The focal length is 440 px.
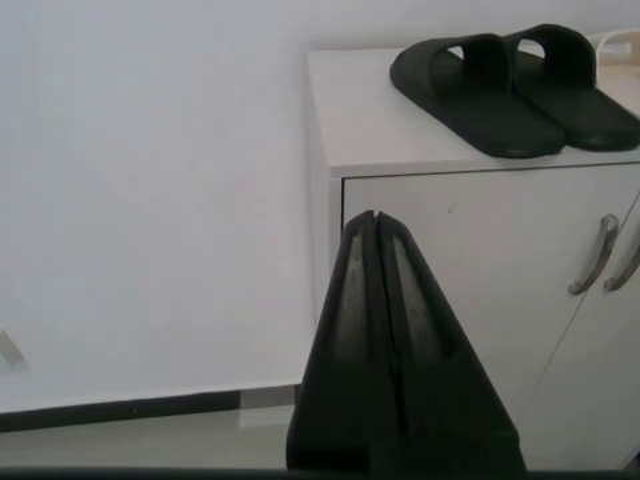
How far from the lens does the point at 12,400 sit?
2.081 feet

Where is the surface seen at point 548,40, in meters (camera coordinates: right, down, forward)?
(0.147, -0.129, 0.276)

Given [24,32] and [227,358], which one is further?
[227,358]

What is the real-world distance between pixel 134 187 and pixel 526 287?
0.370 metres

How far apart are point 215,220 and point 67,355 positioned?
302mm

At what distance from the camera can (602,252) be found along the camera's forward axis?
261mm

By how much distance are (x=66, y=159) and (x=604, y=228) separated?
1.471 ft

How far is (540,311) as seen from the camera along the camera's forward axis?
0.304 meters

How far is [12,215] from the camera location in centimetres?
45.3

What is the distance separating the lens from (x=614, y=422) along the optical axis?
1.458 feet

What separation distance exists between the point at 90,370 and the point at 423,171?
57.8 centimetres

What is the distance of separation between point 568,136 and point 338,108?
12.8 centimetres

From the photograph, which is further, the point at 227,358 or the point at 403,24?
the point at 227,358

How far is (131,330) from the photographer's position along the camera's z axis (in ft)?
1.866

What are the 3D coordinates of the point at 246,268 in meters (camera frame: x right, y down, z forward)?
(-0.088, 0.033, 0.522)

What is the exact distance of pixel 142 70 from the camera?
1.253 ft

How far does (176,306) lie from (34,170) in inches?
8.41

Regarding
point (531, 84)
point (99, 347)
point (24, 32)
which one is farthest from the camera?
point (99, 347)

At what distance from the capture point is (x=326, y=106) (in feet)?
0.867

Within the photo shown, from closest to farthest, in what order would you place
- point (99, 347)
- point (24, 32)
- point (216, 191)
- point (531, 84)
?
point (531, 84) < point (24, 32) < point (216, 191) < point (99, 347)

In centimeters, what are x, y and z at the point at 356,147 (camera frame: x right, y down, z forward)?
(1.8, -4.7, 22.1)

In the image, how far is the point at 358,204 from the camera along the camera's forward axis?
0.729ft

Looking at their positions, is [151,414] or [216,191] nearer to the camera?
[216,191]
